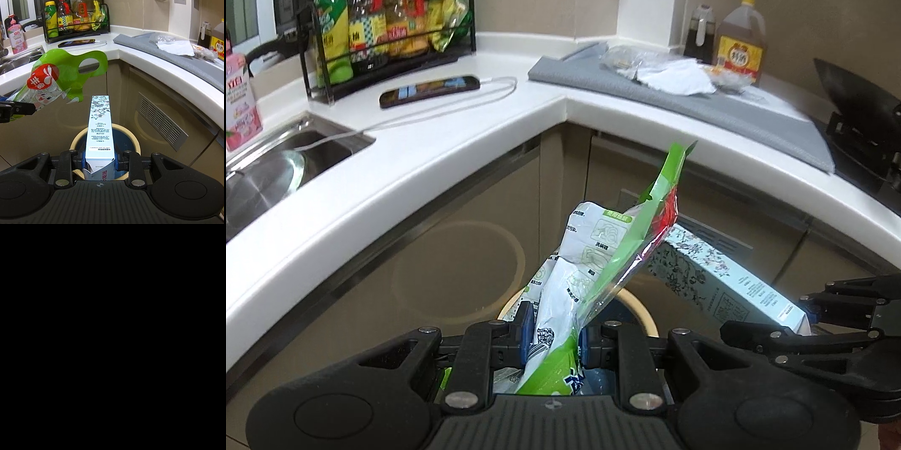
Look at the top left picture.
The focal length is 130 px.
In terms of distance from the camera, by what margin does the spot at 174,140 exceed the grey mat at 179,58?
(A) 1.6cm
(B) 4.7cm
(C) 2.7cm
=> B
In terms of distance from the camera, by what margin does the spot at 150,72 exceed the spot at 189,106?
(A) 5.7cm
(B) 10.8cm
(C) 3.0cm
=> A
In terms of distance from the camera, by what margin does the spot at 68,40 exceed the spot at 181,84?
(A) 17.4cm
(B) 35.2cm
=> B
